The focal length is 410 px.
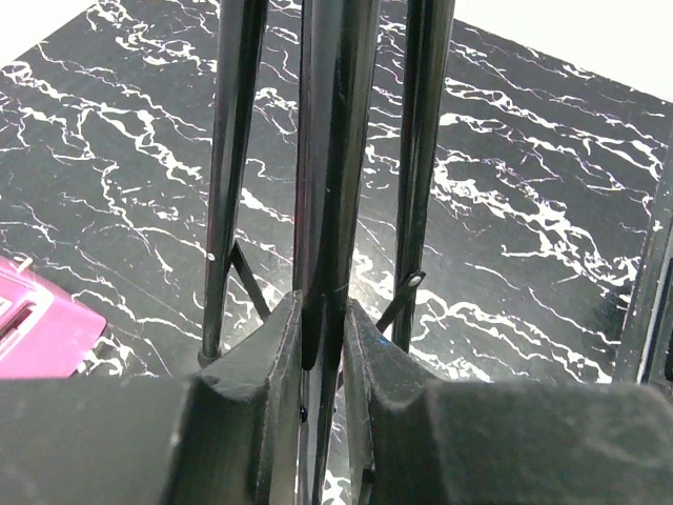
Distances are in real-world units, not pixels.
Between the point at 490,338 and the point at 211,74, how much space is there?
0.415m

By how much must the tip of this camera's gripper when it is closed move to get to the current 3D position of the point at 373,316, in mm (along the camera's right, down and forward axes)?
(41, 34, 208)

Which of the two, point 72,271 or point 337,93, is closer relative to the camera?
point 337,93

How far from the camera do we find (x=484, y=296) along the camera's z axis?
371mm

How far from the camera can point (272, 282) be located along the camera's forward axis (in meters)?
0.367

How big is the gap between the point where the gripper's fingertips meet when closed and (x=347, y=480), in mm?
211

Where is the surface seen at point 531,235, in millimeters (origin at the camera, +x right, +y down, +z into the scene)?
(199, -20, 403)

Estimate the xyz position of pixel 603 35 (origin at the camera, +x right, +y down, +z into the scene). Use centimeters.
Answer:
(33.9, -27.2, 50.3)

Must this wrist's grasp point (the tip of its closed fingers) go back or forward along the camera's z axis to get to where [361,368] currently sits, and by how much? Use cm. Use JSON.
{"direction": "back", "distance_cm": 6.6}

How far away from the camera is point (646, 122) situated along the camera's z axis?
1.576 ft

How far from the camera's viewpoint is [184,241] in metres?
0.380

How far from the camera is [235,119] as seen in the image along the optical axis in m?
0.131

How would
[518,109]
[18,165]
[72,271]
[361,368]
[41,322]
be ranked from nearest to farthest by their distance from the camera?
[361,368]
[41,322]
[72,271]
[18,165]
[518,109]

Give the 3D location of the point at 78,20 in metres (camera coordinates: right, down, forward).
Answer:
(-0.314, -0.295, 0.510)

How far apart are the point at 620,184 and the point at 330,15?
0.472 m

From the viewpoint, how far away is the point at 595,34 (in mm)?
505

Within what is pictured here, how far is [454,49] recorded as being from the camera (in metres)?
0.519

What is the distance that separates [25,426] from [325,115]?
0.083 meters

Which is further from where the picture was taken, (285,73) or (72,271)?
(285,73)

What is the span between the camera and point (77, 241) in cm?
37.5

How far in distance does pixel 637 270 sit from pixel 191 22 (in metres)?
0.579

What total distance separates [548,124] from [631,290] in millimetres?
206

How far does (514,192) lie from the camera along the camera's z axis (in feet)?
1.394

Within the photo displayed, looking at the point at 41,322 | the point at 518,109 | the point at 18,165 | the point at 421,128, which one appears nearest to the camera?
the point at 421,128

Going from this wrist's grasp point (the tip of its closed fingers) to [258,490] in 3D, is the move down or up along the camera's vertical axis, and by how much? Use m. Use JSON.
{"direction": "down", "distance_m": 0.017}

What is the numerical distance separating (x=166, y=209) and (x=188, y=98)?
0.148 m
